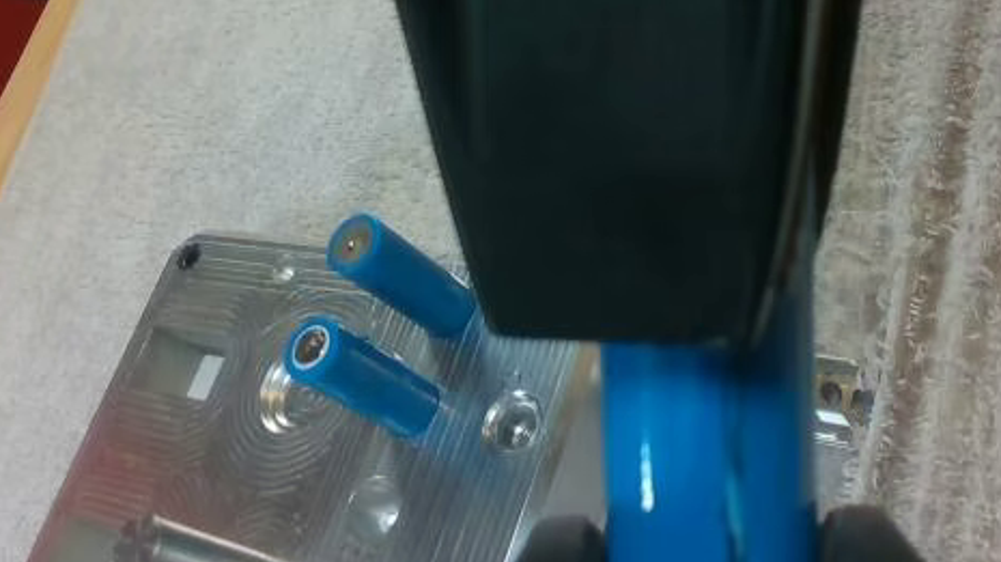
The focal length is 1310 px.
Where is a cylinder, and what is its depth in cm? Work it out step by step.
Pixel: (715, 472)
Edge pixels: (607, 491), (813, 485)
Size in the image = √((813 − 607)² + (491 − 485)²) = 206 px
Physical size ≈ 1.5 cm
Depth = focal length × physical size / size in the image = 1310 × 1.5 / 206 = 9.5 cm
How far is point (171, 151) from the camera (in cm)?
59.0
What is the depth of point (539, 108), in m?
0.084
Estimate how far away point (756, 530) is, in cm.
9.2
